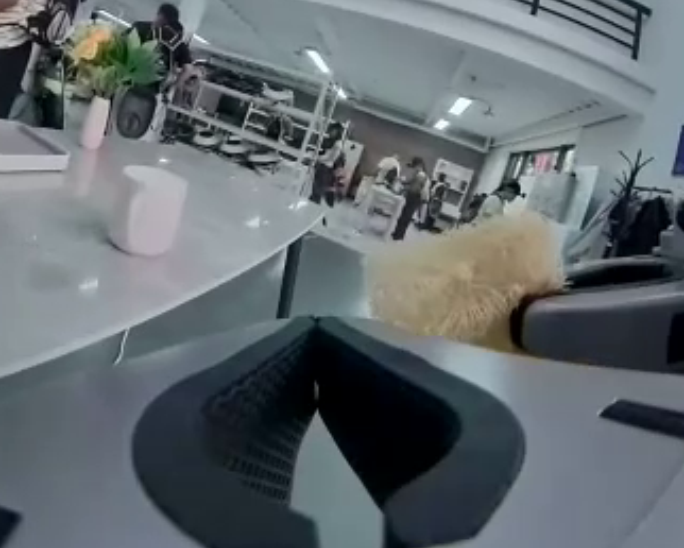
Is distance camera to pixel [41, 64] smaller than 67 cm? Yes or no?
No.

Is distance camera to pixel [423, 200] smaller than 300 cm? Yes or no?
No.

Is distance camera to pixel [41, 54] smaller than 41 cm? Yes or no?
No.

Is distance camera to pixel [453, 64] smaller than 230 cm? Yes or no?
No.

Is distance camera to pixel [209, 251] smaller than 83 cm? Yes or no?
Yes.

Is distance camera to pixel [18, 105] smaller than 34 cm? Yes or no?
No.

